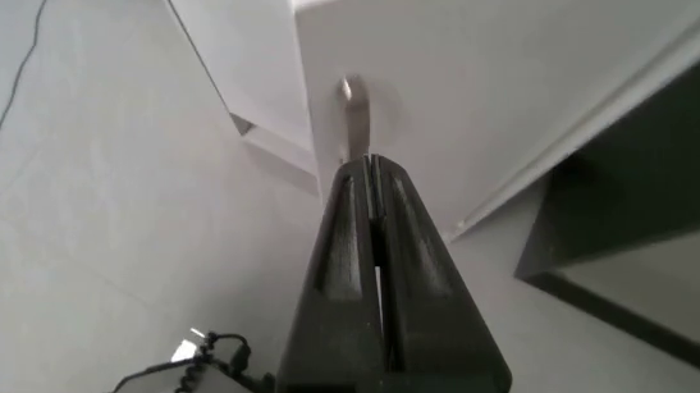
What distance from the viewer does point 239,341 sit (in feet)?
2.830

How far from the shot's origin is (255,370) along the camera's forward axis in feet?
2.777

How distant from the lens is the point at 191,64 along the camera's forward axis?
1092 millimetres

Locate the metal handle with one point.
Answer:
(352,115)

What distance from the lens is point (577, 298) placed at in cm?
86.9
